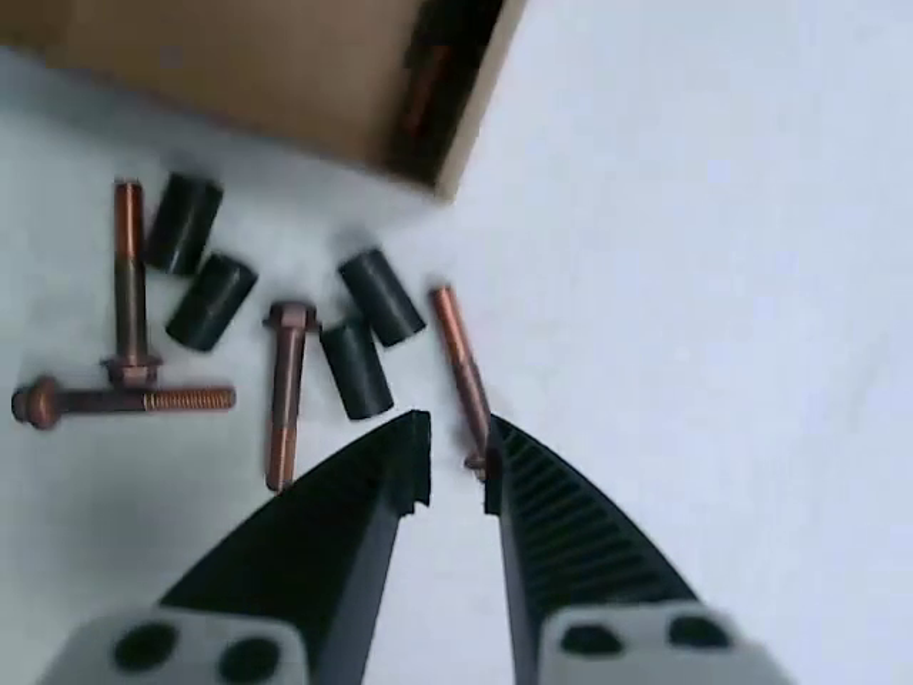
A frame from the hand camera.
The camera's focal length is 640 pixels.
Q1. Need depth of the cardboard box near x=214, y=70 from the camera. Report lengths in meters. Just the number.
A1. 0.217

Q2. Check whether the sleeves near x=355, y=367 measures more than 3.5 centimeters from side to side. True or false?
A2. false

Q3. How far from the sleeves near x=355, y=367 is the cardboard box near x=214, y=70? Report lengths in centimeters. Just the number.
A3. 11.0

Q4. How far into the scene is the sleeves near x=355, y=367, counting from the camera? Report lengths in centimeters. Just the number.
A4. 22.0

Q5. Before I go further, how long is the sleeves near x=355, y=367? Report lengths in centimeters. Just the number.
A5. 3.5

